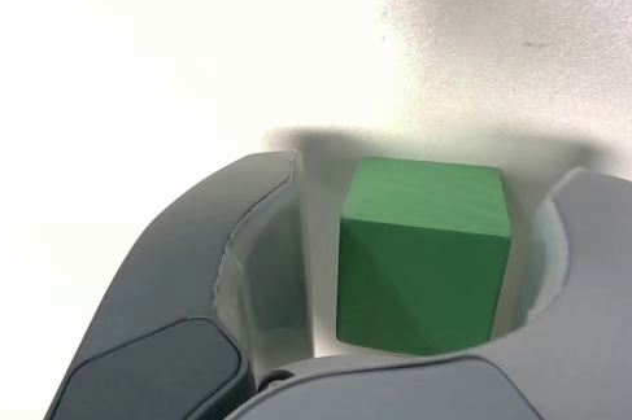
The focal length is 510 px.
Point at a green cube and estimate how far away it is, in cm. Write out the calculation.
Location: (423, 258)
Endpoints: (339, 249), (507, 266)
Span in pixels = √((507 - 339)² + (266 - 249)²) = 169 px
Real span ≈ 3.9 cm
Distance from the camera = focal length × real span / span in pixels = 510 × 3.9 / 169 = 11.8 cm
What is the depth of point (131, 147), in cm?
17.5
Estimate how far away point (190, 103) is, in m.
0.16
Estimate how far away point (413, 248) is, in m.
0.12
